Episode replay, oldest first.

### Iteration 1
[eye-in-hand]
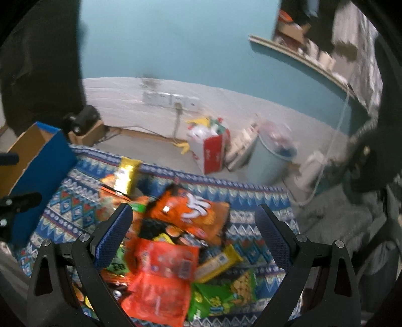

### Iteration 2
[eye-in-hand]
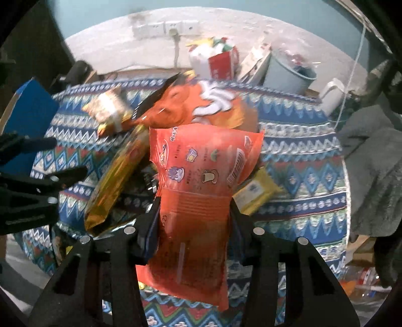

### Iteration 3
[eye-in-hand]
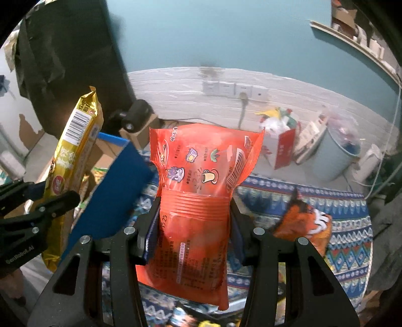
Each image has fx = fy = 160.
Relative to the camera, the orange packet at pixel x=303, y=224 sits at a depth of 18 centimeters.
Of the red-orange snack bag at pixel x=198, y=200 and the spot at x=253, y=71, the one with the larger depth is the spot at x=253, y=71.
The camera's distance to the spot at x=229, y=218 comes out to 10 centimeters.
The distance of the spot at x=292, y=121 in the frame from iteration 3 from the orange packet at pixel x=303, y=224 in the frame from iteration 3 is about 59 centimeters.
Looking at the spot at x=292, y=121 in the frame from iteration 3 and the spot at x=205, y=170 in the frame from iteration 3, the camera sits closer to the spot at x=205, y=170 in the frame from iteration 3.
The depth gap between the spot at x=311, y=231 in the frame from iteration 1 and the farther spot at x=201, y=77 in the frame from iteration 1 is 45 centimeters.
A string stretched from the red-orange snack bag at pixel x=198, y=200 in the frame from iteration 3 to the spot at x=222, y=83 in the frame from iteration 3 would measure 77 centimeters.
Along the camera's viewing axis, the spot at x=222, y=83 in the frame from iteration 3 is 71 centimeters out.
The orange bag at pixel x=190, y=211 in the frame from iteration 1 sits 25 centimeters from the camera.
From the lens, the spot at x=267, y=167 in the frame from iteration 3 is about 76 centimeters away.
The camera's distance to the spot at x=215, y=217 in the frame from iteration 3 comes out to 9 centimeters.
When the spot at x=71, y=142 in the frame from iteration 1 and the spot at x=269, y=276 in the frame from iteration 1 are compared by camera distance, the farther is the spot at x=71, y=142 in the frame from iteration 1.
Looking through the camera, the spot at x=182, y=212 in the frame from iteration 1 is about 25 centimeters away.
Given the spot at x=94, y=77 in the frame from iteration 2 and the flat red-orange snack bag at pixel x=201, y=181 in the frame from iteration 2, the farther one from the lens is the spot at x=94, y=77 in the frame from iteration 2.
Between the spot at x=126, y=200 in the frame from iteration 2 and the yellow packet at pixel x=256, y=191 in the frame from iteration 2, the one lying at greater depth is the spot at x=126, y=200 in the frame from iteration 2.
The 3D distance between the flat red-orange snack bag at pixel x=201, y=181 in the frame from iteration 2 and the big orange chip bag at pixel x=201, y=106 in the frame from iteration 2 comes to 9 centimeters.
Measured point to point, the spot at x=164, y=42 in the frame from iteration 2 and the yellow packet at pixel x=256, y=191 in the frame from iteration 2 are 83 centimeters apart.
